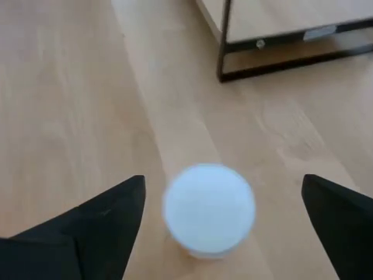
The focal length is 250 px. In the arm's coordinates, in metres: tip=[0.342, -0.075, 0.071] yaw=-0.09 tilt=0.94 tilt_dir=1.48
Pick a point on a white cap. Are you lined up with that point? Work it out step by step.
White cap: at (208, 208)
Going straight down, the gripper lands at: (220, 198)
Offset right in the image ≈ -0.007 m
Offset up in the image ≈ -0.006 m
Image right, in the arm's axes = (cos(yaw), sin(yaw)) = (cos(-0.09), sin(-0.09)) = (0.996, -0.090)
Image up, in the arm's axes = (-sin(yaw), cos(yaw)) = (0.090, 0.996)
Move = offset right × image right + offset up × image up = -0.007 × (0.996, -0.090) + (-0.006) × (0.090, 0.996) = (-0.008, -0.005) m
Goal = tip + move = (0.342, -0.075) + (-0.008, -0.005) = (0.334, -0.080) m
Length of the move = √((-0.008)² + (-0.005)²) = 0.009 m
Lined up (within 0.02 m)? 0.009 < 0.02, so yes
